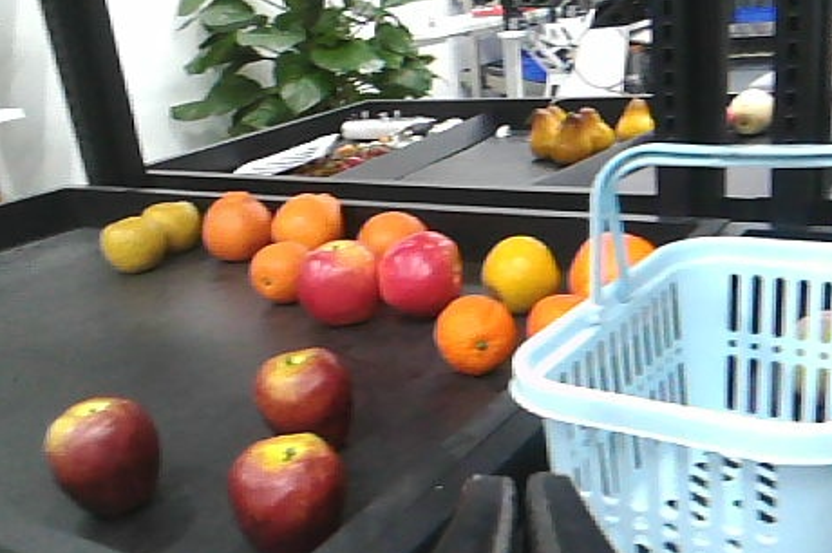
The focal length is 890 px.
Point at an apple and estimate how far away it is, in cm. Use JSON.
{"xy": [102, 445], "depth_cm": 63.6}
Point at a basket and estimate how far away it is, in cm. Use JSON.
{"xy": [728, 391], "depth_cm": 70.9}
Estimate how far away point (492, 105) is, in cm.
202.1
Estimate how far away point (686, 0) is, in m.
0.957
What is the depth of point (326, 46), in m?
2.955
